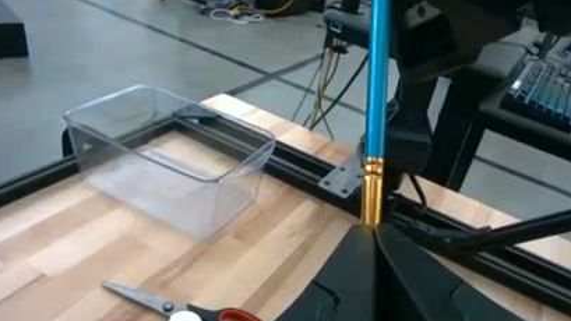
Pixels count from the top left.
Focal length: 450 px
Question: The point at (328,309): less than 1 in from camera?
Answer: no

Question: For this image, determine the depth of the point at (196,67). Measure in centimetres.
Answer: 332.6

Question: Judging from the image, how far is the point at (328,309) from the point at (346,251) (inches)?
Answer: 0.9

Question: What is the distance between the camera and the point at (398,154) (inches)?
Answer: 22.5

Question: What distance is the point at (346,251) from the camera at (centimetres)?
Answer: 8.8

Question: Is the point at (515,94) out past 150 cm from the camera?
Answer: no

